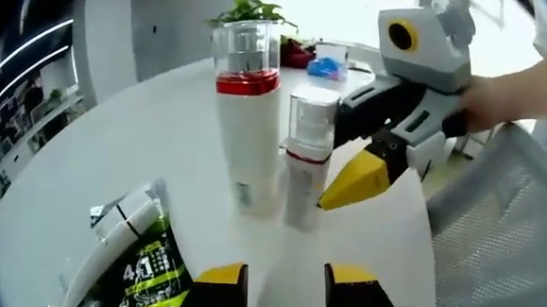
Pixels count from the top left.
Query: Width of the taller white bottle at pixel (245, 45) greater than 0.07 m? Answer yes or no.
Result: No.
Query: How far is the small white bottle at pixel (314, 105) from where the picture was taken? No need to be exact.
Result: 0.11 m.
Query: distance from camera to the taller white bottle at pixel (245, 45)? No need to be exact.
Result: 0.10 m.
Query: Work out how far the taller white bottle at pixel (245, 45) is from the small white bottle at pixel (314, 105). No need to be exact.
Result: 0.06 m.
